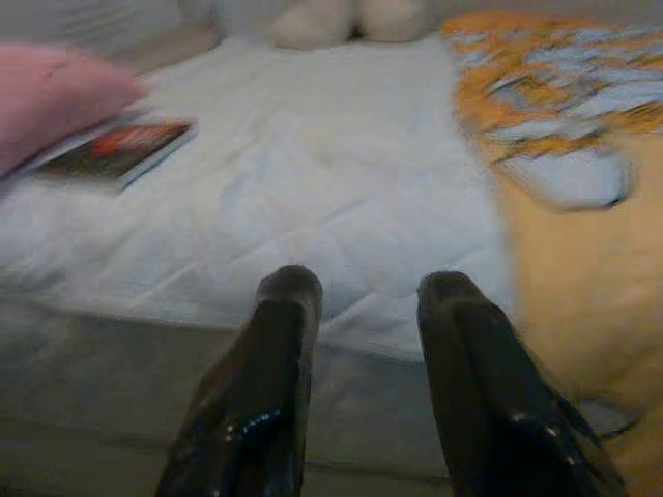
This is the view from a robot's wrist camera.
The spot at pixel (361,313) appears at a camera distance of 388 mm.
The distance between the camera and the spot at pixel (514,211) comes out to 417 mm.
In this image, the depth of the spot at pixel (450,106) is roughly 698 mm.
The spot at pixel (371,386) has a depth from the camera of 415 mm.
